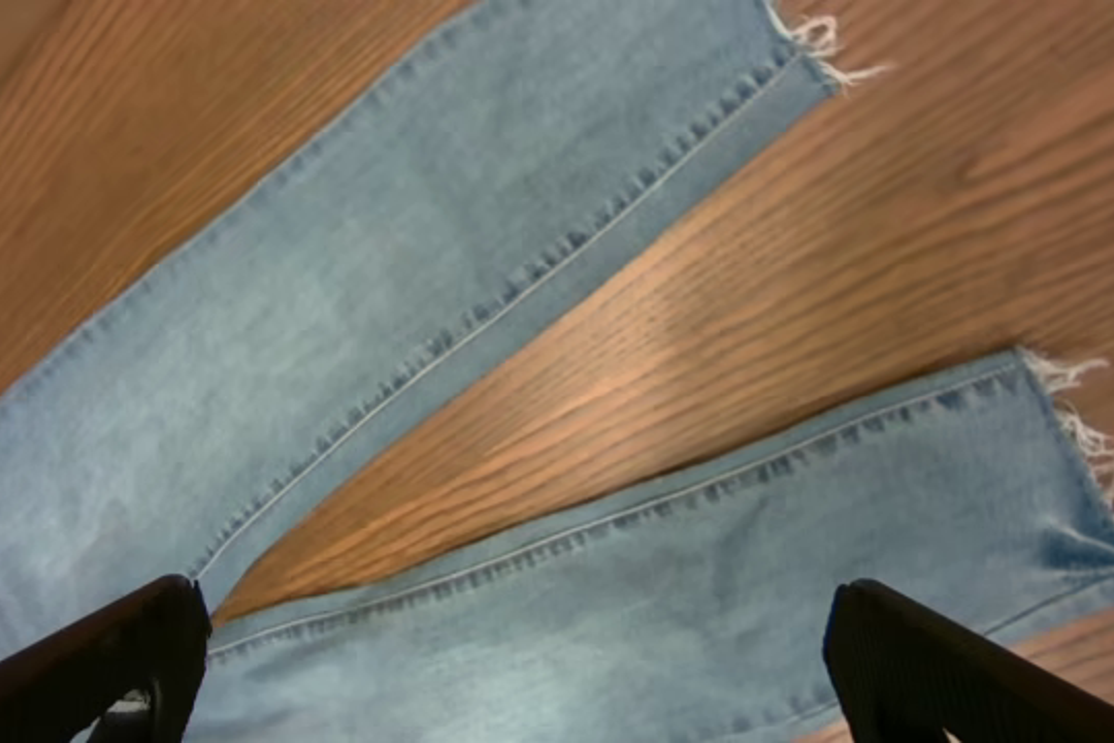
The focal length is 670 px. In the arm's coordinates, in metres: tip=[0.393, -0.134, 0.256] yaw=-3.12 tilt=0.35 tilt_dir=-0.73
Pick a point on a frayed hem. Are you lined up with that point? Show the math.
Frayed hem: pixel (1110, 461)
Spot straight below the gripper: (651, 343)
Offset right in the image ≈ 0.205 m
Offset up in the image ≈ -0.043 m
Image right, in the arm's axes = (cos(yaw), sin(yaw)) = (cos(-3.12), sin(-3.12)) = (-1.000, -0.022)
Image up, in the arm's axes = (-sin(yaw), cos(yaw)) = (0.022, -1.000)
Move = offset right · image right + offset up · image up = 0.205 · (-1.000, -0.022) + (-0.043) · (0.022, -1.000) = (-0.206, 0.038) m
Goal = tip + move = (0.393, -0.134) + (-0.206, 0.038) = (0.187, -0.096) m
Length of the move = √((-0.206)² + 0.038²) = 0.209 m
Lined up (within 0.02 m)? 0.209 ≥ 0.02, so no
